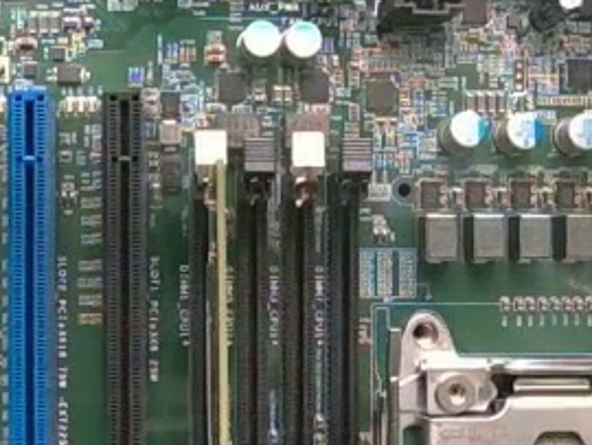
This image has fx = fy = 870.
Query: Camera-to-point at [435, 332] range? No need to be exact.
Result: 8 inches
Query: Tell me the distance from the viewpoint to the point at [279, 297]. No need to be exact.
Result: 8 inches
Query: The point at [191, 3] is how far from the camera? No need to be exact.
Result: 8 inches
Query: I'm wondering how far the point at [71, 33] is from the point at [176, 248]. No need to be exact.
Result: 2 inches
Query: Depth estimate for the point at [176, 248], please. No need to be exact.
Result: 8 inches
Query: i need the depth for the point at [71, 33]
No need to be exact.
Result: 8 inches
